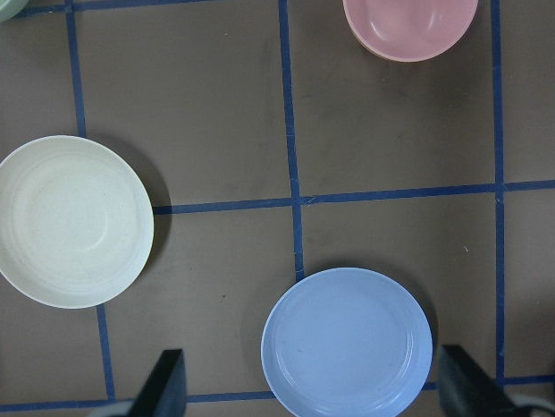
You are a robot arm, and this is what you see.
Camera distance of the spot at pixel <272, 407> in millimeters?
527
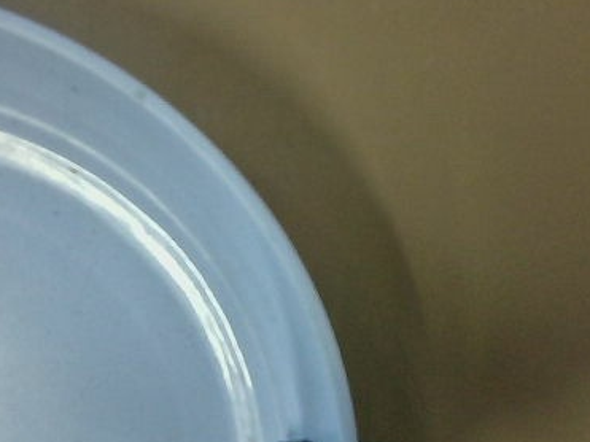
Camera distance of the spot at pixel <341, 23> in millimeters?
143
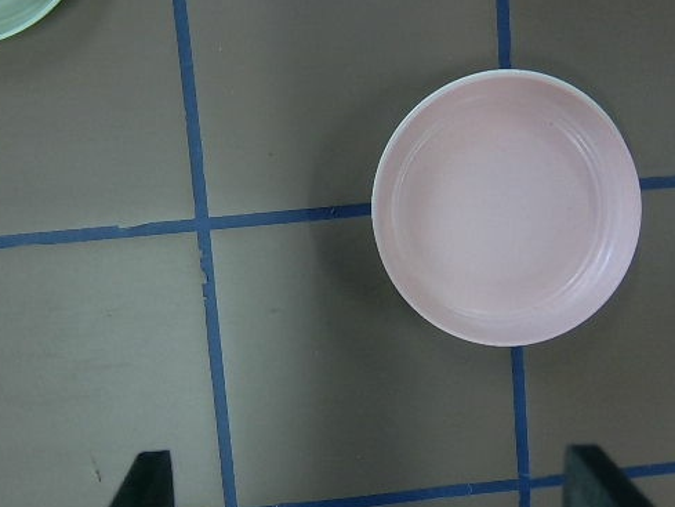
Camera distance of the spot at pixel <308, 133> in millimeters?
492
